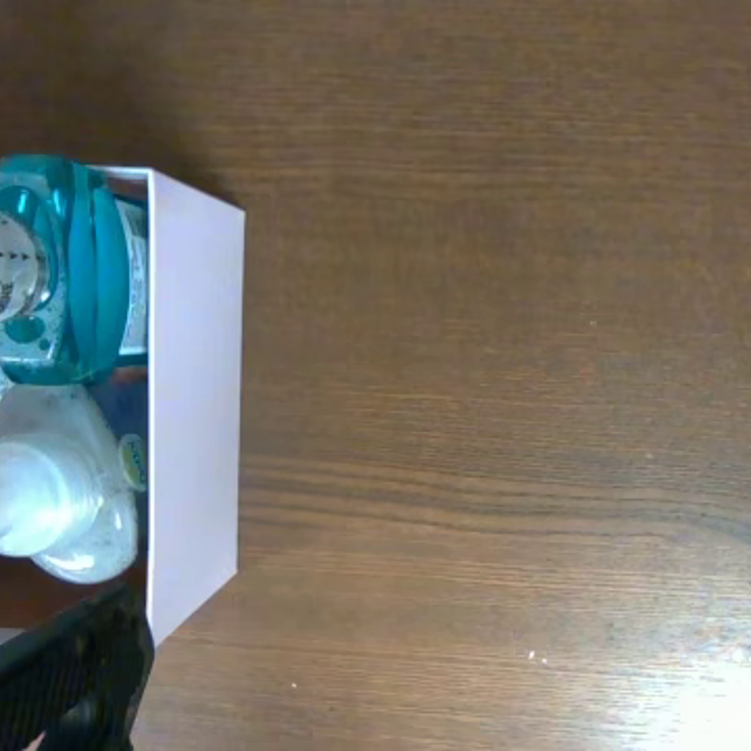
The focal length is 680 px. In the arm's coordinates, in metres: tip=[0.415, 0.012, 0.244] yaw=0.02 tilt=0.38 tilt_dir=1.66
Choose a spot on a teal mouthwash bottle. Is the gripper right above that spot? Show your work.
Teal mouthwash bottle: pixel (23, 261)
Spot straight below the gripper: (489, 418)
Gap right in the image: about -0.138 m
Gap up in the image: about 0.063 m
Image right, in the arm's axes = (cos(yaw), sin(yaw)) = (cos(0.02), sin(0.02)) = (1.000, 0.020)
Image up, in the arm's axes = (-sin(yaw), cos(yaw)) = (-0.020, 1.000)
Move = gap right * image right + gap up * image up = -0.138 * (1.000, 0.020) + 0.063 * (-0.020, 1.000) = (-0.139, 0.060) m
Target = tip + move = (0.415, 0.012) + (-0.139, 0.060) = (0.276, 0.072) m
Distance to move = sqrt((-0.139)^2 + 0.060^2) = 0.151 m
Lined up (within 0.02 m)? 0.151 >= 0.02, so no
